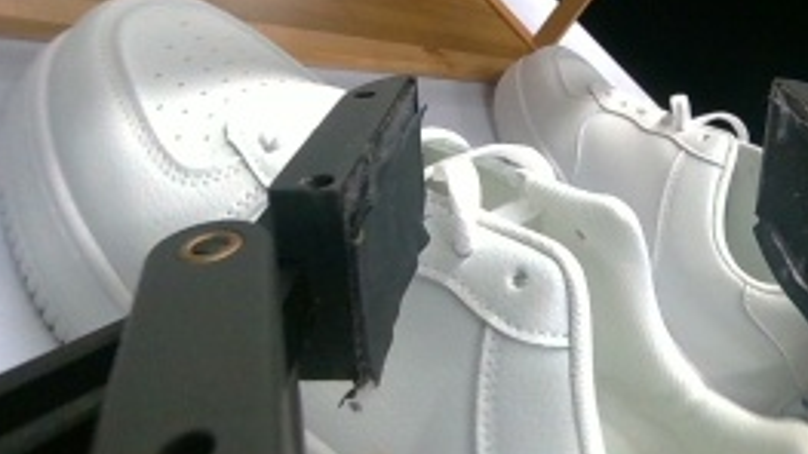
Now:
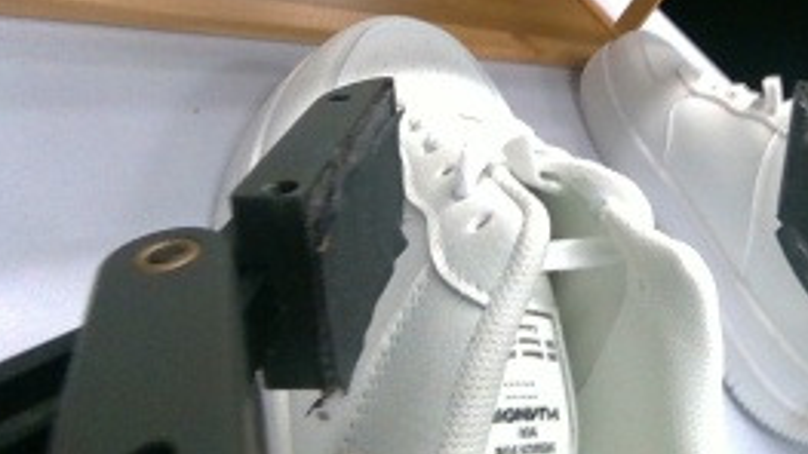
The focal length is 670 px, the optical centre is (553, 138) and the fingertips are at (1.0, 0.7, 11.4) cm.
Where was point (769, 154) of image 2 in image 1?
[674, 171]
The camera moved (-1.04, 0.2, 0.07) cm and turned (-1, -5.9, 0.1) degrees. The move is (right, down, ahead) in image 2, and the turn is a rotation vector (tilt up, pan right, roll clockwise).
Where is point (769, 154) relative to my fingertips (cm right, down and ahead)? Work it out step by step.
In image 1: (674, 171)
Lens distortion: small
With the camera's turn undone = (674, 171) rotated by (1, 5.9, -0.1) degrees = (747, 160)
Parallax in x = 747 - 769 = -22 px
Pixels from centre = 747 - 553 = 194 px
Depth = (focal length × move right - pixels from centre × move ahead) / parallax = (670 × (-1.04) - 194 × 0.07) / (-22) = (-696.8 - 13.58) / (-22) = -710.38 / (-22) = 32.3 cm
Right of the camera = (x - centre x) × depth / focal length = (769 - 553) × 32.3 / 670 = 10.4 cm
Down from the camera = (y - centre y) × depth / focal length = (154 - 138) × 32.3 / 670 = 0.8 cm
From the fingertips = (right, down, depth) - fingertips = (10.4, 0.8, 32.3) - (1.0, 0.7, 11.4) = (9.4, 0.1, 20.9) cm
Between the fingers? no
